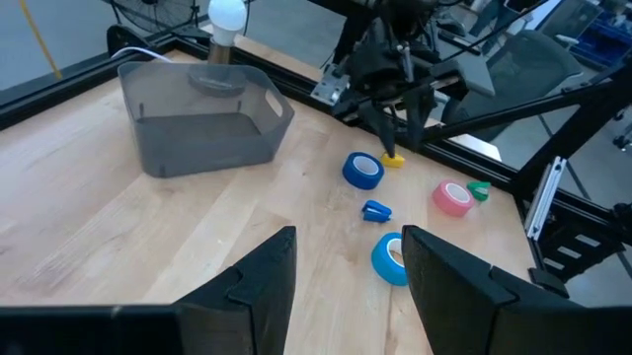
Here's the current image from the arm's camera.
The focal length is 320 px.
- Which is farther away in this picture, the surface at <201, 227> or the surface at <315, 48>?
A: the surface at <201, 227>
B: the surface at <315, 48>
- B
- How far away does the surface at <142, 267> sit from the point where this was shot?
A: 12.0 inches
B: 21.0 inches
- A
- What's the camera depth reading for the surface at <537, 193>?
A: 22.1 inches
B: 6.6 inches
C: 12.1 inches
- A
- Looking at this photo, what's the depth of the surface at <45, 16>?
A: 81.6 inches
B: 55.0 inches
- A
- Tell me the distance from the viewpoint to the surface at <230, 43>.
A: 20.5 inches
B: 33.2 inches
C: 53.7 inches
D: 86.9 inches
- A
